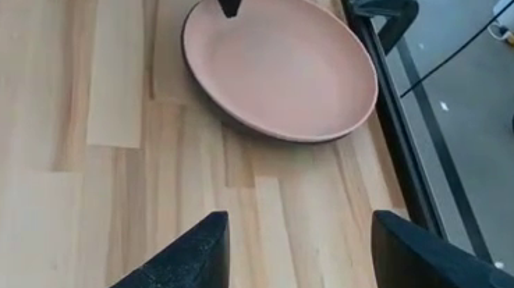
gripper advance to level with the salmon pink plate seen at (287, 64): 39.0 centimeters
